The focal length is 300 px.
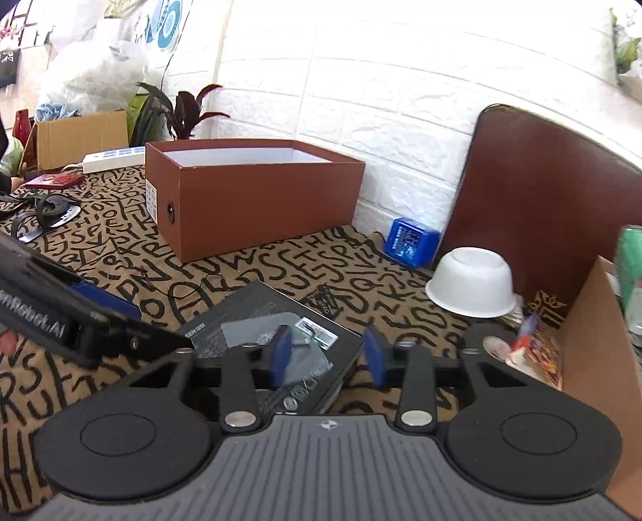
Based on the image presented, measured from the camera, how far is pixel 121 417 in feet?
0.15

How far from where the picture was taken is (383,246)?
429mm

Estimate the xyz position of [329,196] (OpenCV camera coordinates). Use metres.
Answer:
(-0.001, -0.090, 0.418)

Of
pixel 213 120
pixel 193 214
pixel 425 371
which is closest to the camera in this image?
pixel 425 371

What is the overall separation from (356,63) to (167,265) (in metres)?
0.41

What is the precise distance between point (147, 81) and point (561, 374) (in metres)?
1.37

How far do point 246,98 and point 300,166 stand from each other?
1.248ft

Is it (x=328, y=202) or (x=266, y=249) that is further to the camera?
(x=328, y=202)

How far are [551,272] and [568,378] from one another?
0.16 m

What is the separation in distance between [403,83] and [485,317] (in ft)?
1.13

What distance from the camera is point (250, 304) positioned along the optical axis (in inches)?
8.21

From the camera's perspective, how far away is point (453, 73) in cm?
33.3

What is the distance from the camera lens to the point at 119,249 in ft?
0.98

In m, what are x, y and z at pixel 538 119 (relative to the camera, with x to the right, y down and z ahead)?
(0.255, -0.173, 0.272)

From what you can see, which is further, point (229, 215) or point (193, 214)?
point (229, 215)

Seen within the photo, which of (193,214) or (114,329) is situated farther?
(193,214)

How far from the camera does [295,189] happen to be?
1.200 feet

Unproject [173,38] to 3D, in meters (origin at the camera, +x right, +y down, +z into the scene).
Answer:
(-0.552, -0.785, 0.732)

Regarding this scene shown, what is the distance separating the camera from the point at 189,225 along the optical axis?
0.944 ft

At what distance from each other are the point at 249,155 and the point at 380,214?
24.7 cm

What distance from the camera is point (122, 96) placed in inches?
28.66

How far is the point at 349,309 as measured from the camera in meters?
0.29

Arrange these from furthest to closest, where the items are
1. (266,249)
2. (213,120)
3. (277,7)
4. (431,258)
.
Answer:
(213,120)
(277,7)
(431,258)
(266,249)
